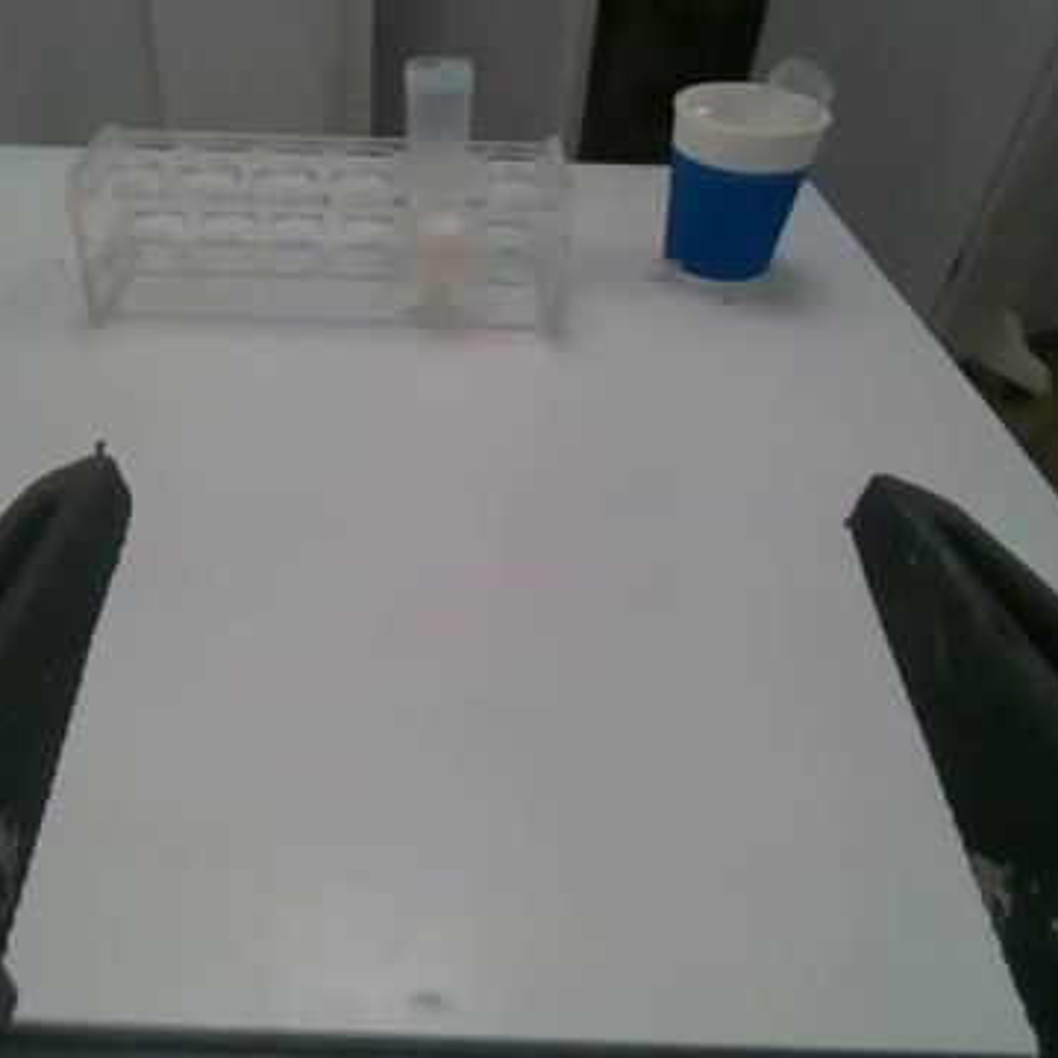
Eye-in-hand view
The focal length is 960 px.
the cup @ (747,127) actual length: 10 cm
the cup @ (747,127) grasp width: 7 cm
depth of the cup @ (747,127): 50 cm
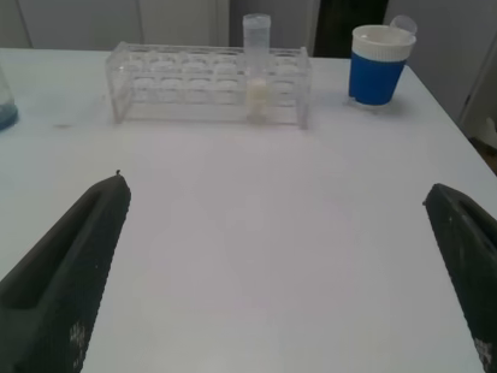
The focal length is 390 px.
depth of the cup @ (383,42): 51 cm
